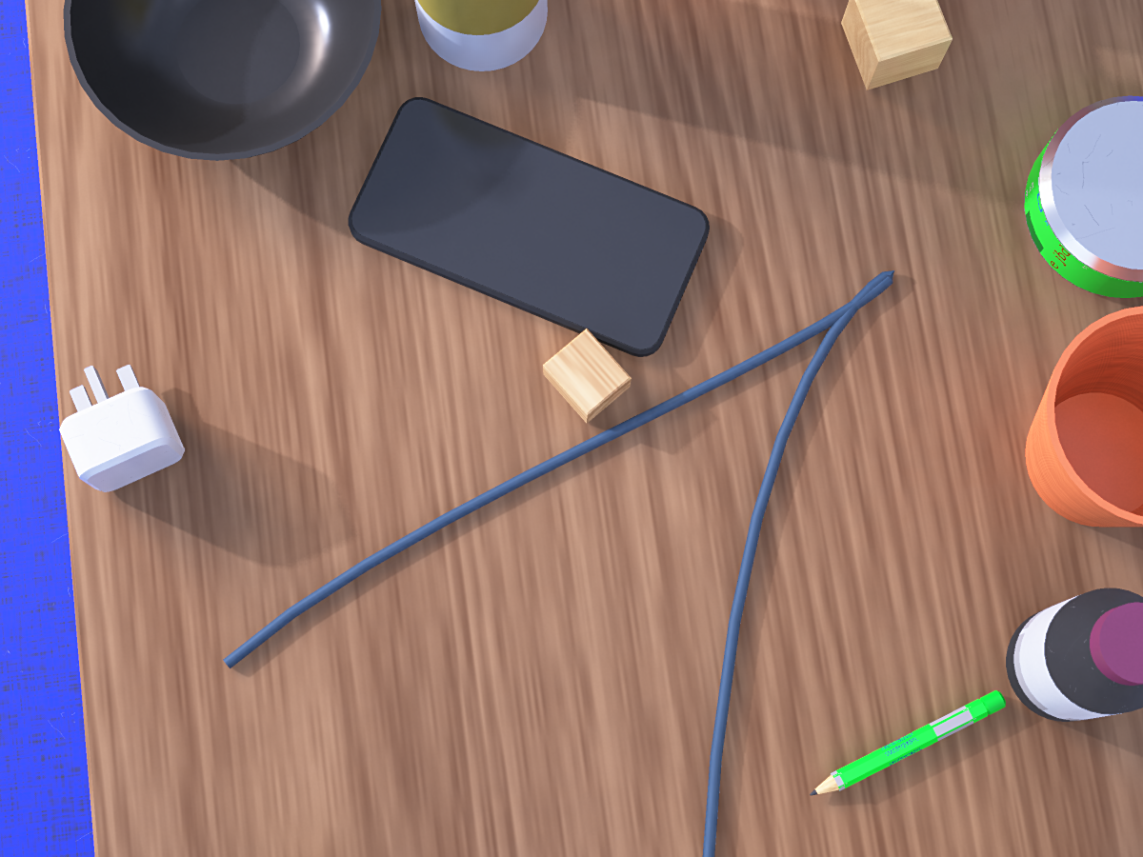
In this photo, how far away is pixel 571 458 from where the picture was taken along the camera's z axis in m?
0.79

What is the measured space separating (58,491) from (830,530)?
1003mm

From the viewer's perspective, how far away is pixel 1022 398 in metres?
0.80

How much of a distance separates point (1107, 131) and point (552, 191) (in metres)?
0.24

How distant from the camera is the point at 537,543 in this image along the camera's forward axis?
79.0 centimetres

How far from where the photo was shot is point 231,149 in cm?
80.1

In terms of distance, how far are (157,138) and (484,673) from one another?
0.27 m

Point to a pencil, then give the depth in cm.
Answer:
(912,743), 76.5 cm

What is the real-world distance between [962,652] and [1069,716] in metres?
0.06

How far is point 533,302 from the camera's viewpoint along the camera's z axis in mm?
803

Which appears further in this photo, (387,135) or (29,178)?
(29,178)

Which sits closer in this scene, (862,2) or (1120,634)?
(1120,634)

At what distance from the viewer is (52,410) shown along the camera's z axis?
163.2cm

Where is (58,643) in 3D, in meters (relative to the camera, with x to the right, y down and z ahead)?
(-0.449, 0.188, 1.590)

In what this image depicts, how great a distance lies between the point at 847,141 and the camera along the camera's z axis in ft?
2.71

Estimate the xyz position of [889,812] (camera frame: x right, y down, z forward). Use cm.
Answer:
(13.4, 16.2, 76.7)

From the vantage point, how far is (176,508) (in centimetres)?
79.3

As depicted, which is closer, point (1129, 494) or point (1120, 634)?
point (1120, 634)
